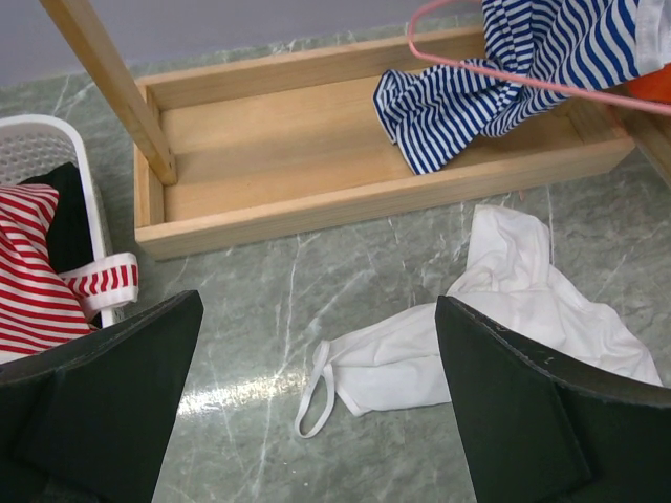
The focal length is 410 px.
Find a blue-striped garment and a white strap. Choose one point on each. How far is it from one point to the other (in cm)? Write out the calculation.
Blue-striped garment: pixel (571, 42), depth ≈ 32.1 cm
White strap: pixel (322, 369), depth ≈ 38.6 cm
Offset across the image ≈ 34.0 cm
Depth offset = 38.6 - 32.1 = 6.5 cm
Distance = √(offset across the image² + depth offset²) = √(34.0² + 6.5²) = 34.6 cm
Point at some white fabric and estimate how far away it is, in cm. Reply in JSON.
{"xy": [381, 367], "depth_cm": 40.8}
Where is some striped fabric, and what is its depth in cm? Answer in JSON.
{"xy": [43, 314], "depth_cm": 31.2}
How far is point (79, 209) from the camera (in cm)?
40.5
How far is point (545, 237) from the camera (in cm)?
46.7
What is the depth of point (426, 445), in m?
0.39
